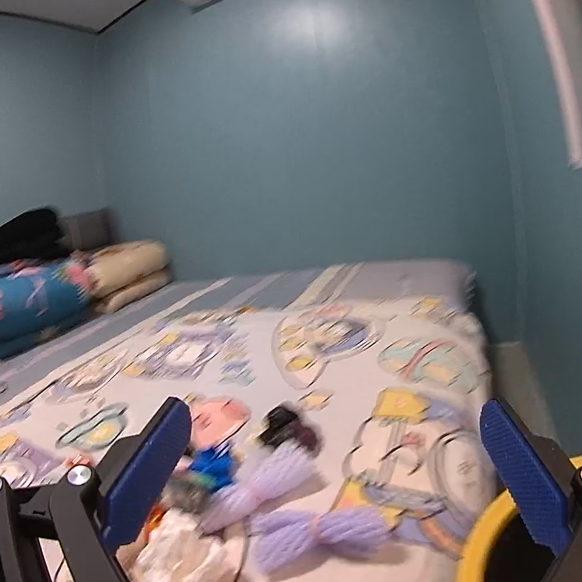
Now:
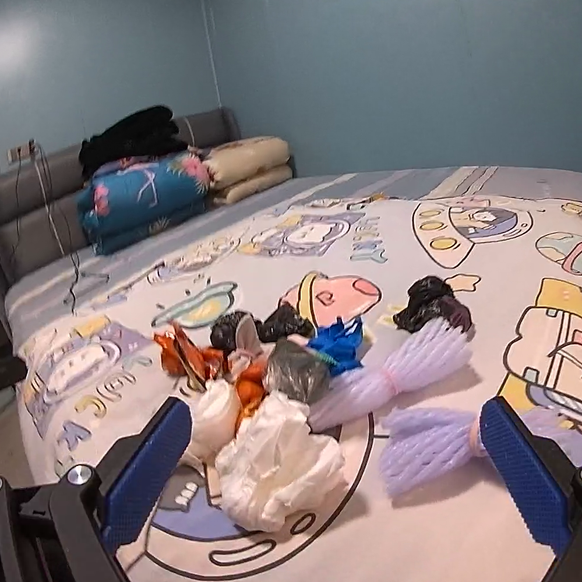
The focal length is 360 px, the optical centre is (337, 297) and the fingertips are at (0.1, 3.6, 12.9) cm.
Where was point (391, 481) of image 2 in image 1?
[262, 564]
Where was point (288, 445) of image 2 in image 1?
[186, 546]
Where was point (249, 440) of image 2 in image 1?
[158, 545]
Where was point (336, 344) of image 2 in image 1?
[212, 465]
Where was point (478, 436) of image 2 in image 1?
[317, 530]
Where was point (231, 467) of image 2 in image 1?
[150, 564]
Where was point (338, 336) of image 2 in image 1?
[212, 459]
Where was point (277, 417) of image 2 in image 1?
[175, 527]
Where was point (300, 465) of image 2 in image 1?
[197, 558]
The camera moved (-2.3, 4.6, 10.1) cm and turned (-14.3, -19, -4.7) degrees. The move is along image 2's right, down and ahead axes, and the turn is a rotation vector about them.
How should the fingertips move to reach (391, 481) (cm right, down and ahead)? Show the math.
Match in image 1: (262, 564)
Lens distortion: too large to triangulate
Estimated depth ≈ 19.7 cm
Right of the camera ≈ 3.3 cm
Down from the camera ≈ 11.3 cm
Offset = (right, down, depth) - fingertips = (3.3, 11.3, 19.7) - (0.1, 3.6, 12.9) = (3.2, 7.7, 6.8) cm
Would closing now pinch that exact spot? no
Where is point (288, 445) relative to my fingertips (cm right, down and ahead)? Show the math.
Match in image 1: (186, 546)
Lens distortion: too large to triangulate
Estimated depth ≈ 19.7 cm
Right of the camera ≈ -2.9 cm
Down from the camera ≈ 8.7 cm
Offset = (right, down, depth) - fingertips = (-2.9, 8.7, 19.7) - (0.1, 3.6, 12.9) = (-3.0, 5.1, 6.8) cm
Would closing now pinch that exact spot? no
